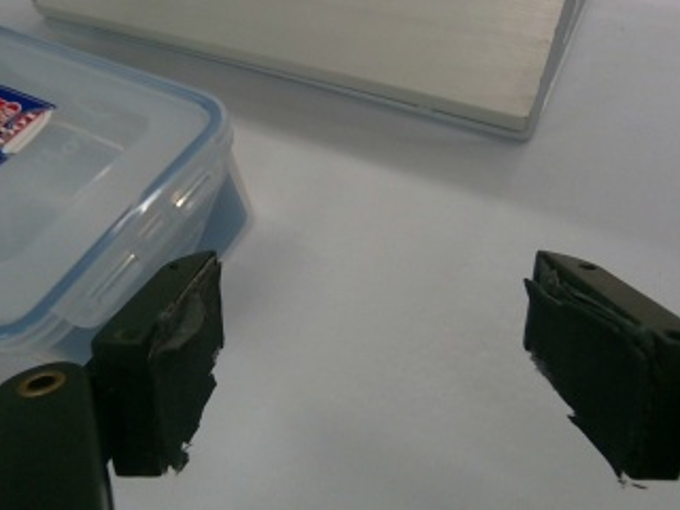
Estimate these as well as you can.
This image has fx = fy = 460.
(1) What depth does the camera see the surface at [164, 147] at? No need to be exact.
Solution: around 7 inches
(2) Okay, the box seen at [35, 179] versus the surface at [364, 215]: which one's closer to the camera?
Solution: the box seen at [35, 179]
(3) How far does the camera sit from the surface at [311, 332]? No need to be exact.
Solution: around 8 inches
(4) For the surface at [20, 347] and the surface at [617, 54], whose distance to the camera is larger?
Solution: the surface at [617, 54]
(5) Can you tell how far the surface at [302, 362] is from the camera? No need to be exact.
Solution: around 8 inches
